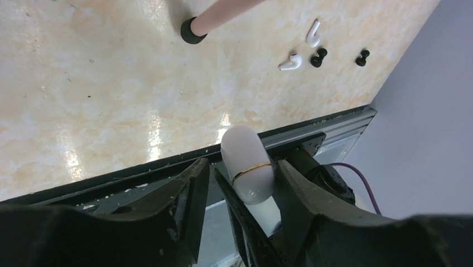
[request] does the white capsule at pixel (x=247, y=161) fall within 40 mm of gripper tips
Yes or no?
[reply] Yes.
